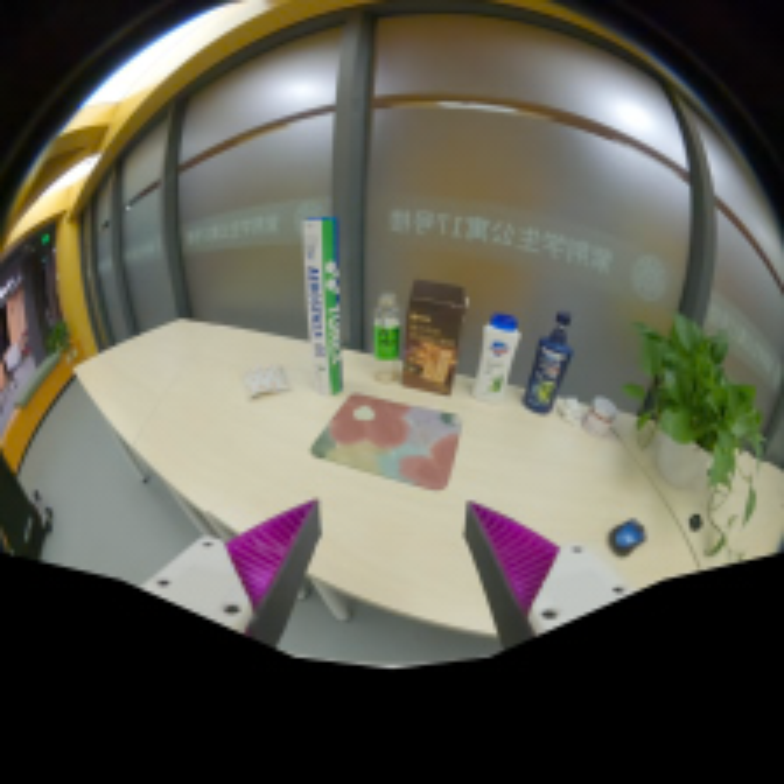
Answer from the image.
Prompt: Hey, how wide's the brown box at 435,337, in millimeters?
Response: 105 millimeters

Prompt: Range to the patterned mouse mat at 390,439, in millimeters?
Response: 581 millimeters

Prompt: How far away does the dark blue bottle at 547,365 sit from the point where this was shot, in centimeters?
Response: 59.6 centimeters

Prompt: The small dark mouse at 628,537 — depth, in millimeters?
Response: 339 millimeters

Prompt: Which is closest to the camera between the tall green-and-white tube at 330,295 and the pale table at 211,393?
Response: The tall green-and-white tube

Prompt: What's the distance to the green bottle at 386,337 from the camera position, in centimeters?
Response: 68.0 centimeters

